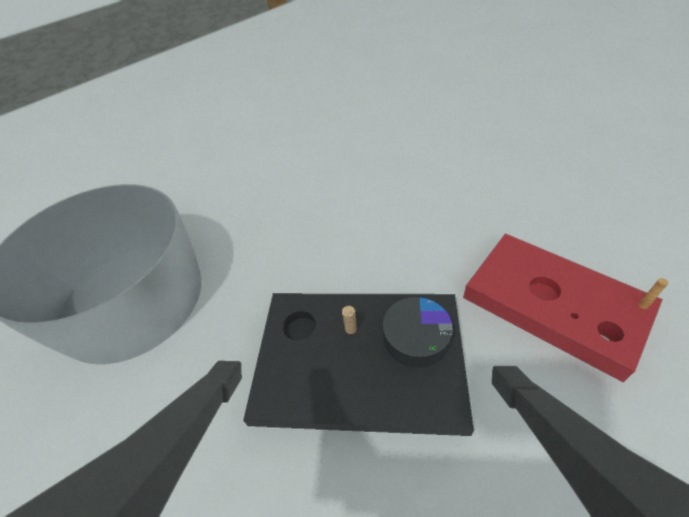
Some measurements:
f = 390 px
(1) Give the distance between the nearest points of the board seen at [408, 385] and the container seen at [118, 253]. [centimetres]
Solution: ~5.4 centimeters
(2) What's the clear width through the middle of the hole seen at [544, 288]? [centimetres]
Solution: ~1.8 centimeters
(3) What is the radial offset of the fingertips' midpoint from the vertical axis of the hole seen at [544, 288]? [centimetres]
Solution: ~13.6 centimeters
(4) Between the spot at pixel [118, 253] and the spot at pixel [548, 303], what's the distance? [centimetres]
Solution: ~31.0 centimeters
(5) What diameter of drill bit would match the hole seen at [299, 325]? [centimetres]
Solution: ~2.1 centimeters
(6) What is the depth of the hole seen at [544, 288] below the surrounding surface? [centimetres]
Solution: ~0.7 centimeters
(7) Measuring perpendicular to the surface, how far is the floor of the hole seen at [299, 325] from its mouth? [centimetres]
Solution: ~0.8 centimeters
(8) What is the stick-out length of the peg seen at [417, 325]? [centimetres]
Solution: ~1.3 centimeters
